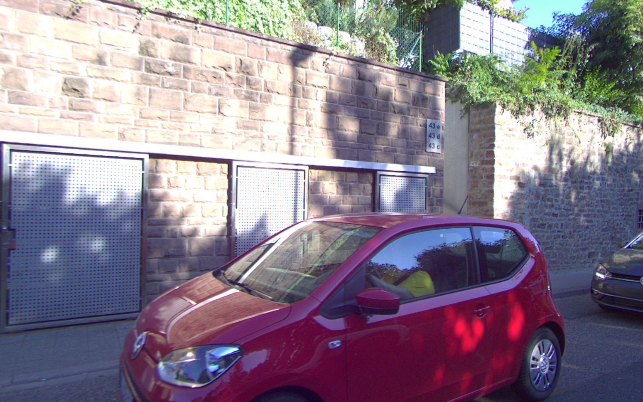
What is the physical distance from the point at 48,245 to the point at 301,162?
3488 millimetres

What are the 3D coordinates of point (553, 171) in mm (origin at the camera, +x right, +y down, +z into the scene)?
(5520, -671, 9892)

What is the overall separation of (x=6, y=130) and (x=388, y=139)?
557 cm

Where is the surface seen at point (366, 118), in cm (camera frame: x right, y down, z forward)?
(77, -138, 714)

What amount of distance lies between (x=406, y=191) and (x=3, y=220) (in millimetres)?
5962

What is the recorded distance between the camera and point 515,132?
925cm

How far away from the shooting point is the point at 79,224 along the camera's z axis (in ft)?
15.7

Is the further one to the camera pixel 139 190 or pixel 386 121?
pixel 386 121

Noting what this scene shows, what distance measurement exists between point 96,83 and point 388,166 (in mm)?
4682

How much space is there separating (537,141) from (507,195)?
1.48m

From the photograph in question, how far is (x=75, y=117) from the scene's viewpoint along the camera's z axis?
486 centimetres

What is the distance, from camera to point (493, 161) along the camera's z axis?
8999mm

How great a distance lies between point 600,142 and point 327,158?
843 centimetres

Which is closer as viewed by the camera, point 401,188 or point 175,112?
point 175,112

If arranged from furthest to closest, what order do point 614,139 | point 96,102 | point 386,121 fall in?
1. point 614,139
2. point 386,121
3. point 96,102

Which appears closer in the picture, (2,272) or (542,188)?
(2,272)

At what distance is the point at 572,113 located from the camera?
1016cm

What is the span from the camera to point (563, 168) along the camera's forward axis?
1010 cm

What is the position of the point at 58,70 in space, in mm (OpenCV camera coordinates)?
(-3107, -1482, 4761)

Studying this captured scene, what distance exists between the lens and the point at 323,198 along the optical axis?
21.9 feet

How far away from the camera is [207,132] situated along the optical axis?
5.68m

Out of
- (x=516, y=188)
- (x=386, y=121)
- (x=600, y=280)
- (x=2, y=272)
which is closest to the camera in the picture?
(x=2, y=272)

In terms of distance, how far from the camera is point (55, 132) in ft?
15.2
